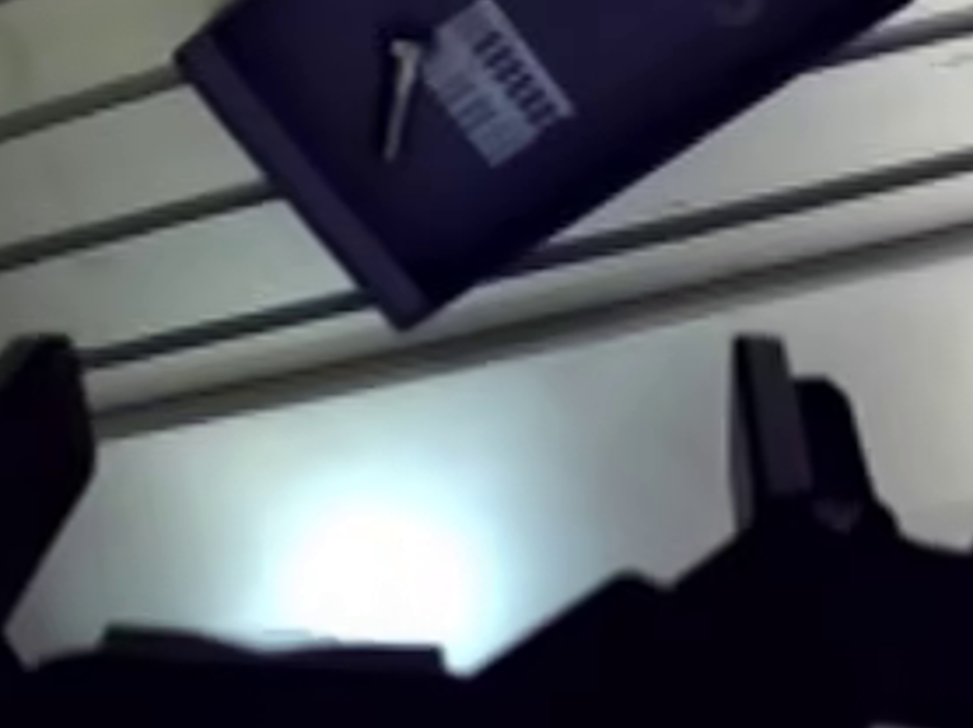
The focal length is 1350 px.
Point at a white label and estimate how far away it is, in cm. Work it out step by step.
Location: (495, 89)
Endpoints: (444, 22), (533, 139)
Size in pixels = sqrt((533 - 444)^2 + (139 - 22)^2) = 147 px
Physical size ≈ 5.0 cm
Distance = focal length * physical size / size in pixels = 1350 * 5.0 / 147 = 45.9 cm
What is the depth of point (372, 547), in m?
0.520
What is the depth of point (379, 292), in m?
0.453
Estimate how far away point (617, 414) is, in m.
0.494
